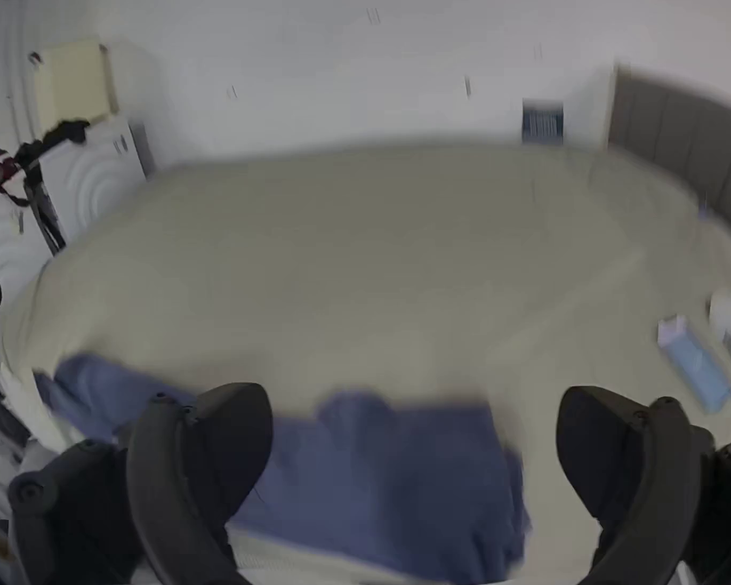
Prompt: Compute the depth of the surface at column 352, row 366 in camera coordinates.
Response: The surface at column 352, row 366 sits about 399 millimetres away.

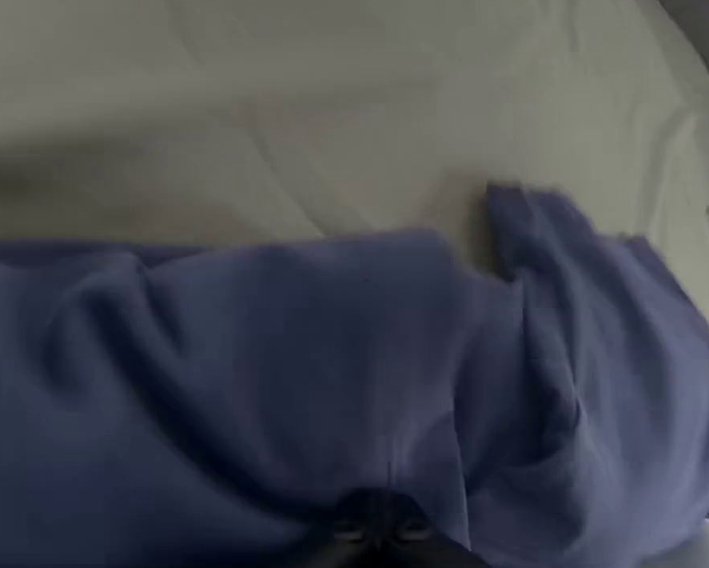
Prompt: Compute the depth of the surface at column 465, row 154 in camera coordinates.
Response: The surface at column 465, row 154 sits about 162 millimetres away.

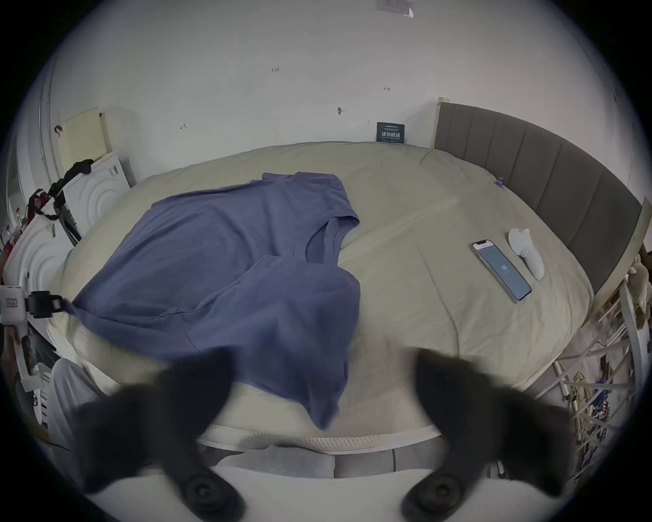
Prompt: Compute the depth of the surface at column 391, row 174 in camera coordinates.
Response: The surface at column 391, row 174 sits about 513 millimetres away.

